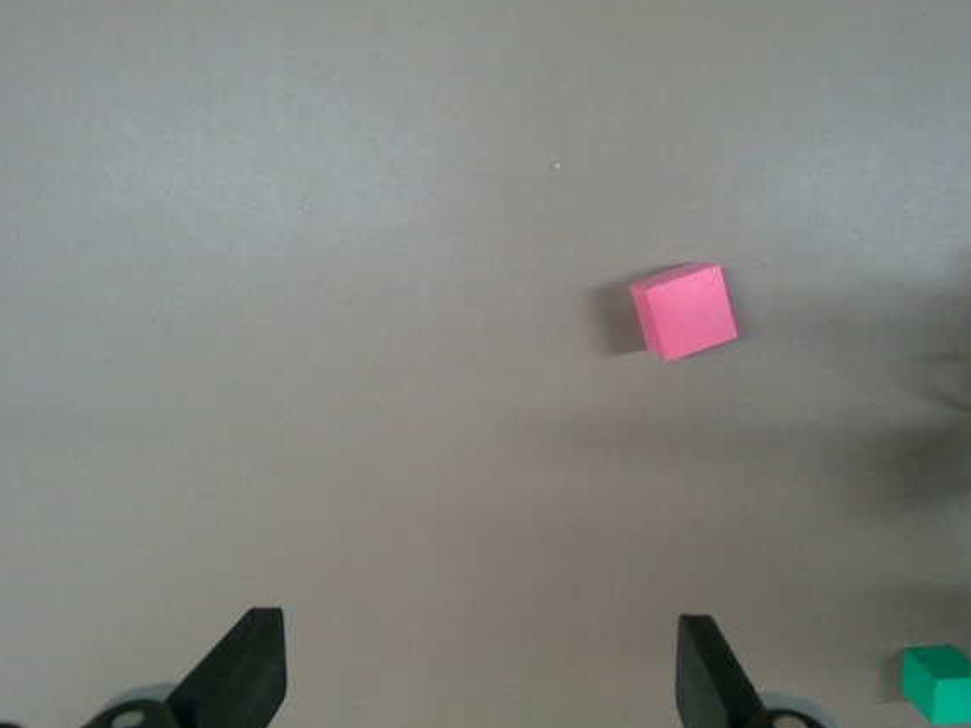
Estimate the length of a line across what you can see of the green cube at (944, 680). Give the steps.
Real size ≈ 7.2 cm
Opposite edges: (944, 646), (944, 723)
Size in pixels = 723 - 646 = 77 px
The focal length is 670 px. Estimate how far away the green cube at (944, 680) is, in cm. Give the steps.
Distance from the camera = focal length * real size / size in pixels = 670 * 7.2 / 77 = 62.6 cm
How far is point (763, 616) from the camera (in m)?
0.648
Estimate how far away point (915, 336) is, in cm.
58.6
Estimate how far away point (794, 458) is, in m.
0.609
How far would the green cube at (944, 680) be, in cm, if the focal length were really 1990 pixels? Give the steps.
Distance from the camera = focal length * real size / size in pixels = 1990 * 7.2 / 77 = 186.1 cm
